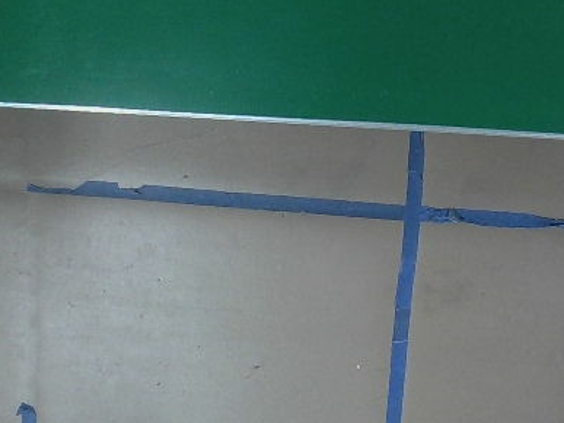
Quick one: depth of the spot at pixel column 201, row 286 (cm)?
Roughly 45.8cm.
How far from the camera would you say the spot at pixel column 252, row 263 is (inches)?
Around 17.8in.
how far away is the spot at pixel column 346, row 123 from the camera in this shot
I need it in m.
0.360m.
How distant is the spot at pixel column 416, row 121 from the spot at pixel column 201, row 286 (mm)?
~188mm
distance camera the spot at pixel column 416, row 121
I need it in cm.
35.4cm, roughly.
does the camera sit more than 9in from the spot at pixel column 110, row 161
yep
